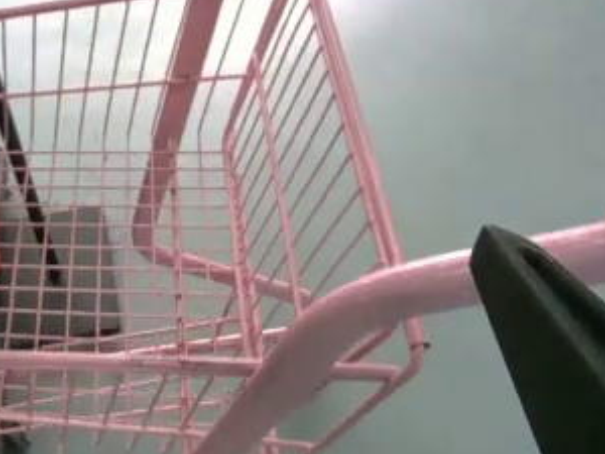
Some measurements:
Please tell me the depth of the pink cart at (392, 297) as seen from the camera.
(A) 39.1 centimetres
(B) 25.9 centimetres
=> B
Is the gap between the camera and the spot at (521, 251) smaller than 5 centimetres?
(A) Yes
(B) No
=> B
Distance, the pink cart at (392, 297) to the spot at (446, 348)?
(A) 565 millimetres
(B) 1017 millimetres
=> B
